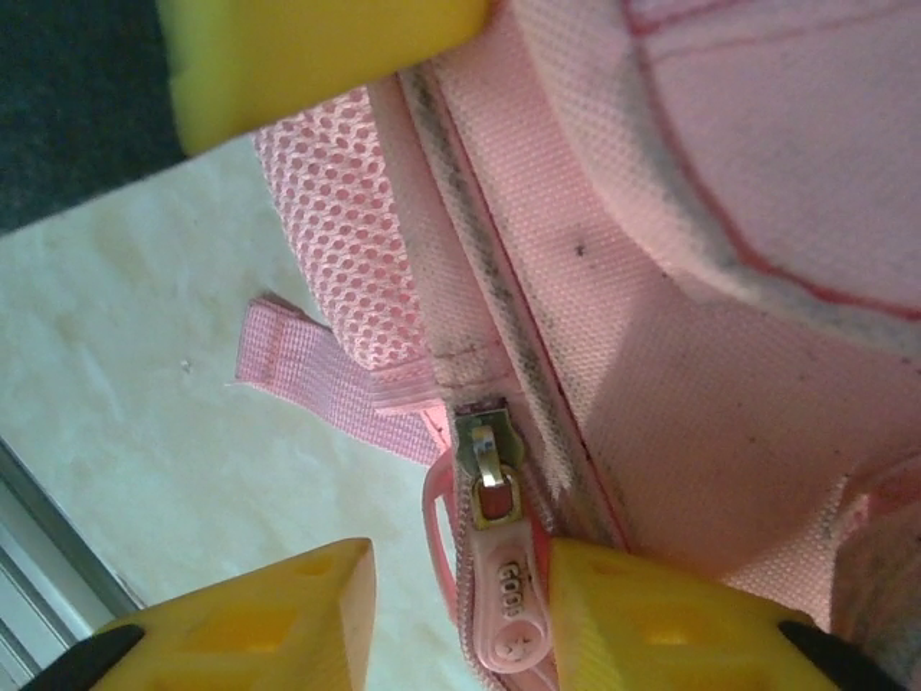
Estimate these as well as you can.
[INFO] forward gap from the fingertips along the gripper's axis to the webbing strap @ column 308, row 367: 8.1 cm
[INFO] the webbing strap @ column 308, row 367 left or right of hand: left
